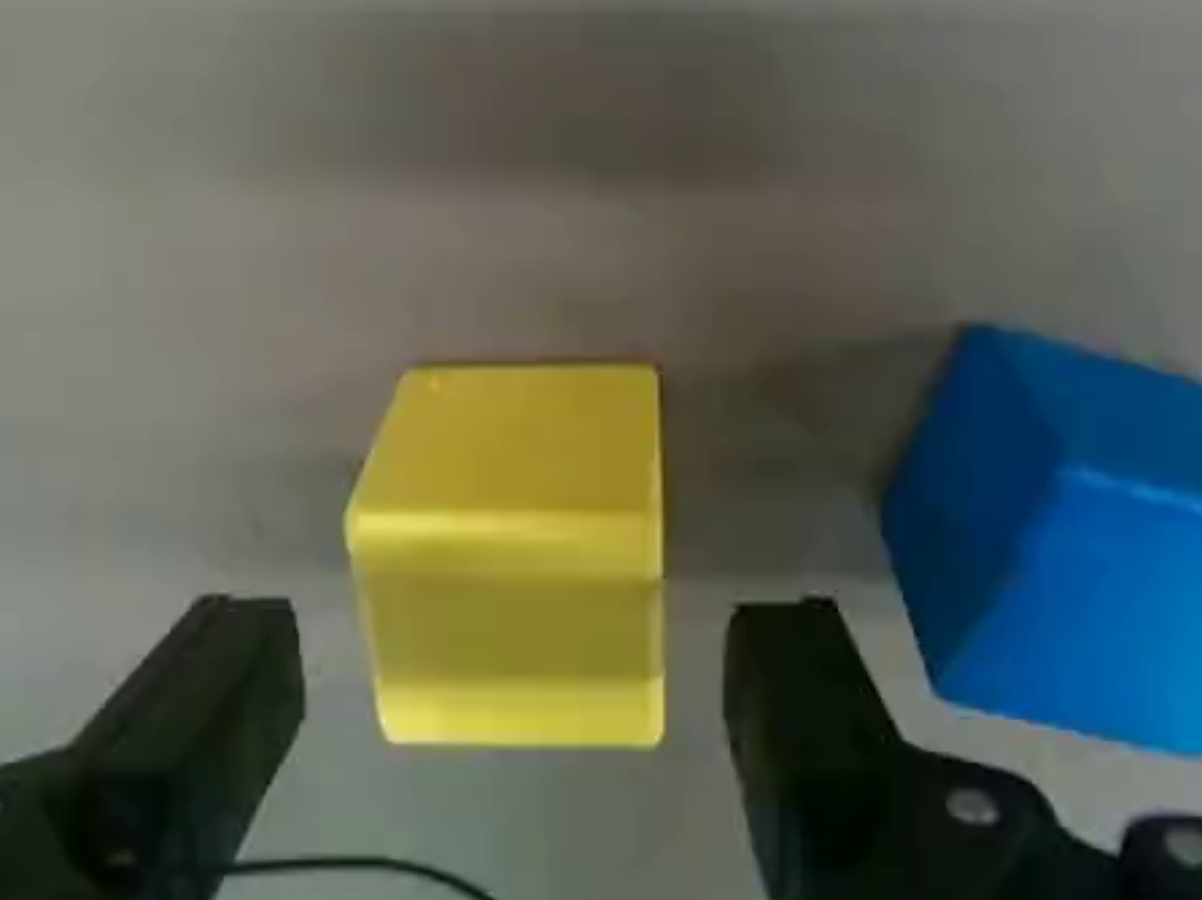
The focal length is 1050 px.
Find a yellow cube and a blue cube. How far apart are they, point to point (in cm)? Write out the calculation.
Yellow cube: at (521, 561), depth ≈ 15.6 cm
Blue cube: at (1106, 545), depth ≈ 15.3 cm
Difference across the image ≈ 8.6 cm
Depth difference = 15.6 - 15.3 = 0.3 cm
Total distance = √(difference across the image² + depth difference²) = √(8.6² + 0.3²) = 8.6 cm
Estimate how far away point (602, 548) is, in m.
0.154
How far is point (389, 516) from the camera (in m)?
0.156
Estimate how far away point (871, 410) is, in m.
0.201
